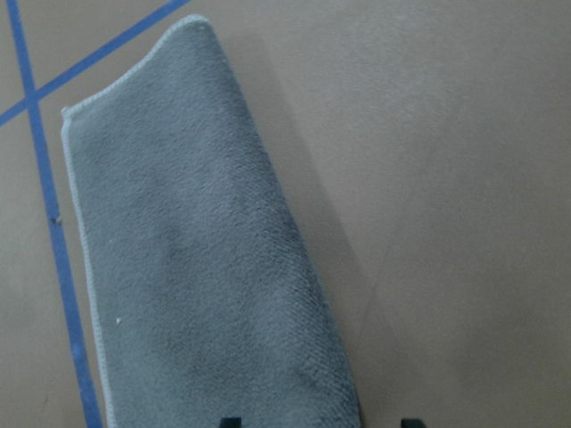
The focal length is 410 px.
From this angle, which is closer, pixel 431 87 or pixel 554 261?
pixel 554 261

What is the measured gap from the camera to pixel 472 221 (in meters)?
0.186

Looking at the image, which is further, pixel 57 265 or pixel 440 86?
pixel 57 265

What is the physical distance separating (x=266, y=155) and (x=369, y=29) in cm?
9.1

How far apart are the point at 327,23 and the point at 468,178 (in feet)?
0.396

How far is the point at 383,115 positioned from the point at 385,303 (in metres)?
0.095

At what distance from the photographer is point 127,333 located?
0.222 m

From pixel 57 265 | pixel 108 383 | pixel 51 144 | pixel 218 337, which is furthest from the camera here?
pixel 51 144

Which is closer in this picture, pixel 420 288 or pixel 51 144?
pixel 420 288

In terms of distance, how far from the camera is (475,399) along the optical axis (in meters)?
0.168

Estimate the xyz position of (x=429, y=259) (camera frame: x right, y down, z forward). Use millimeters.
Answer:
(65, 21, 187)

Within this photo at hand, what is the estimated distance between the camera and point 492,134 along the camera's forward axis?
0.631ft

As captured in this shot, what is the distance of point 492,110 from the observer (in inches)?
7.68

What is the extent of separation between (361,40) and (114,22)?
0.598 ft

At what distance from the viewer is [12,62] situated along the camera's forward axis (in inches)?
12.64

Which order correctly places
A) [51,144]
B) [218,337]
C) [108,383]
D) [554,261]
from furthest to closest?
[51,144] → [108,383] → [218,337] → [554,261]

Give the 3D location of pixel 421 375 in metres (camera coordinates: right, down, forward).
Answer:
(0.058, 0.070, 0.176)

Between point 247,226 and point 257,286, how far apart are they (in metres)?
0.029

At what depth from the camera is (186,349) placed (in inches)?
8.06

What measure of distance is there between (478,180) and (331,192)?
0.226 feet

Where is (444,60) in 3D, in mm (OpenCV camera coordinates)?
(81, -78, 209)

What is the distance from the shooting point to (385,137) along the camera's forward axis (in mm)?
209

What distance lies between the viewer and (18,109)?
0.304 metres
